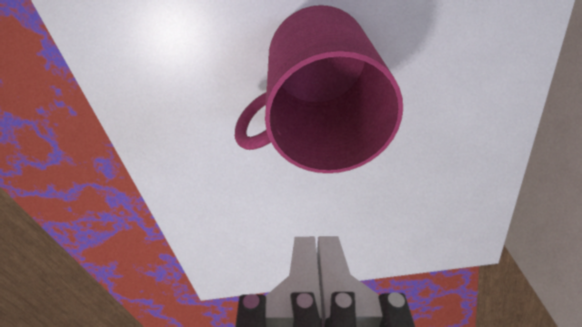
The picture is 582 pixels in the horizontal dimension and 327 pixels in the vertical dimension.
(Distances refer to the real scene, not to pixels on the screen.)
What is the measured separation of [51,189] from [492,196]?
0.501 metres

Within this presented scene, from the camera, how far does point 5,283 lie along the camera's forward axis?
6.432 ft

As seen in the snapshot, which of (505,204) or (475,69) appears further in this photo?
(505,204)

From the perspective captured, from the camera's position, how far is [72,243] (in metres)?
0.444

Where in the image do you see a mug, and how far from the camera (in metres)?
[325,94], 0.328 metres

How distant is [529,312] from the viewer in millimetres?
2304

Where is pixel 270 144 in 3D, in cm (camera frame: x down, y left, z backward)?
(-1.9, 2.1, -36.4)

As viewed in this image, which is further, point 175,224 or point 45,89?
point 175,224

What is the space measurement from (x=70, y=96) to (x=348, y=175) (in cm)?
28.4

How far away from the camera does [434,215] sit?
0.433m

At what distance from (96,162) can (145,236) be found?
11.8 centimetres

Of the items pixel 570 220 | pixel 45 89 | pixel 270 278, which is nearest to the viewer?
pixel 45 89

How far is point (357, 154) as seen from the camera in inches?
9.96

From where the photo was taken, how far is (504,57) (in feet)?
1.036

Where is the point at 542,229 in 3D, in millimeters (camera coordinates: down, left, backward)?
(184, -701, -990)

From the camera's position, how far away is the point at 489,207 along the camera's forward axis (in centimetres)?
42.7

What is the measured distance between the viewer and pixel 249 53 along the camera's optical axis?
0.306 m

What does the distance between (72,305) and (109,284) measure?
2.030m
